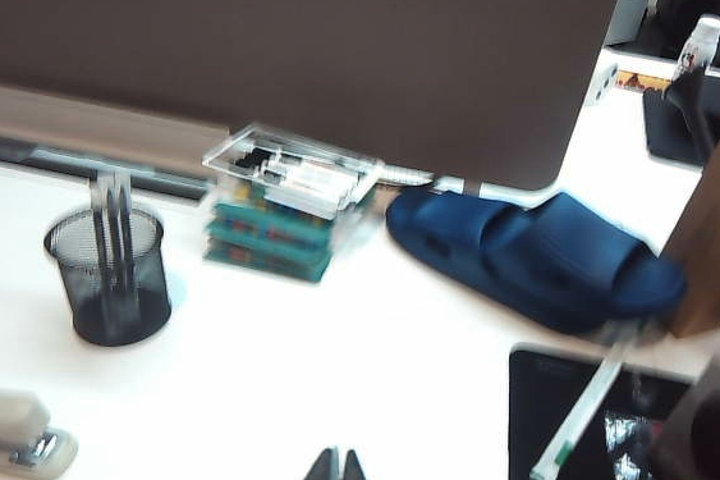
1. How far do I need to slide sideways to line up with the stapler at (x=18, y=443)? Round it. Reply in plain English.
The side-to-side move that centers the gripper on the stapler at (x=18, y=443) is 25 centimeters to the left.
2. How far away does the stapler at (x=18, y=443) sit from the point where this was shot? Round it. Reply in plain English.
The photo places the stapler at (x=18, y=443) at a depth of 40 centimeters.
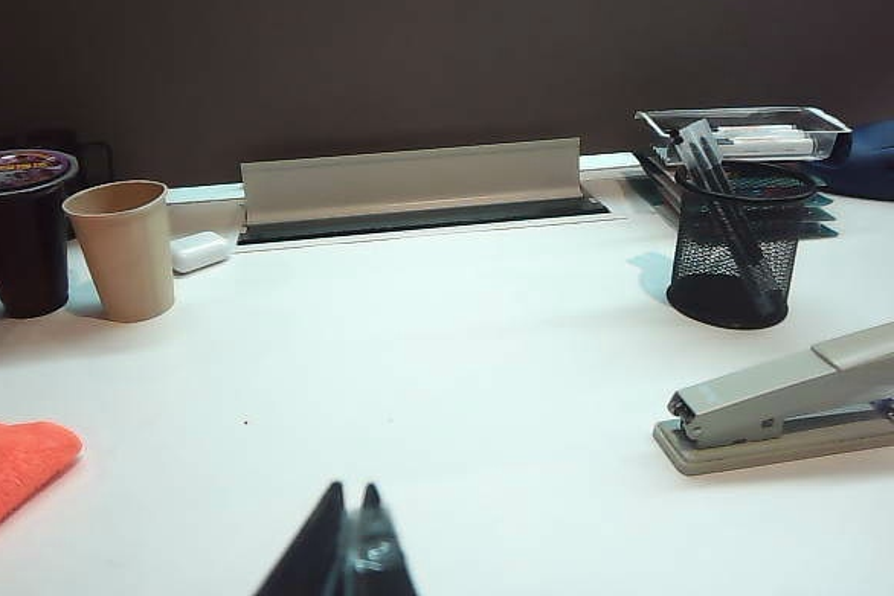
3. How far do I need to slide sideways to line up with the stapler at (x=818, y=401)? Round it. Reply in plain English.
The side-to-side move that centers the gripper on the stapler at (x=818, y=401) is 22 centimeters to the right.
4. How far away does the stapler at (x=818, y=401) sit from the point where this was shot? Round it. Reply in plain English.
The photo places the stapler at (x=818, y=401) at a depth of 36 centimeters.
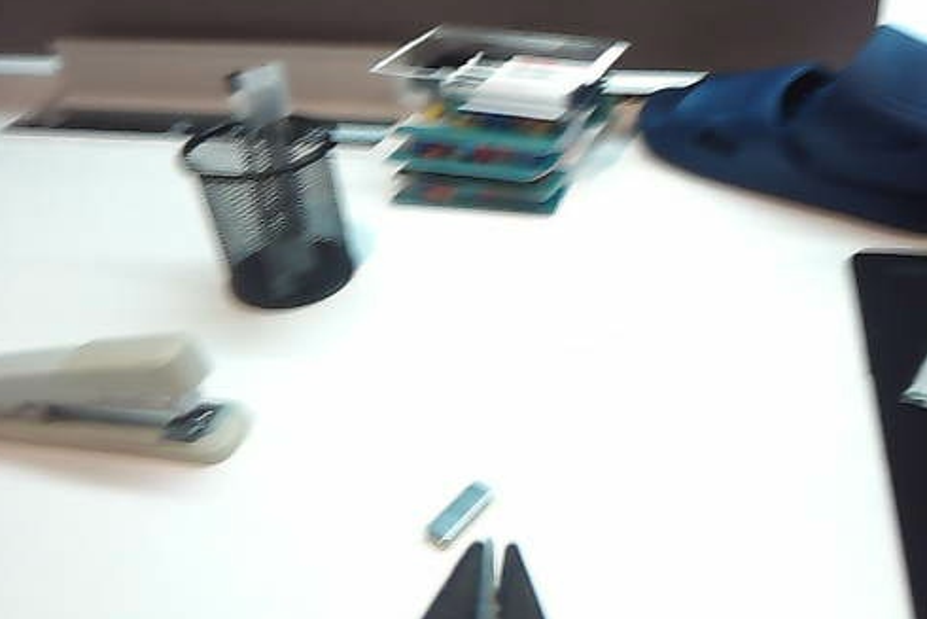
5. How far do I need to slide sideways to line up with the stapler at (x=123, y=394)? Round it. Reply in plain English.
The side-to-side move that centers the gripper on the stapler at (x=123, y=394) is 22 centimeters to the left.
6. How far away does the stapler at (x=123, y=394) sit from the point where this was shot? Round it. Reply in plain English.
The photo places the stapler at (x=123, y=394) at a depth of 42 centimeters.
